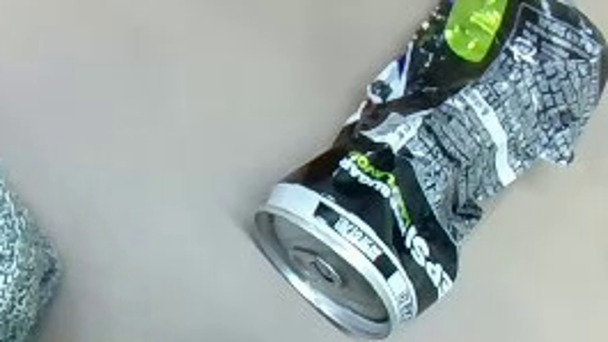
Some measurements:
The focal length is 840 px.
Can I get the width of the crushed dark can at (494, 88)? The crushed dark can at (494, 88): about 5.4 cm.
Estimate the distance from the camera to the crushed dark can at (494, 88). Its depth is about 25.2 cm.
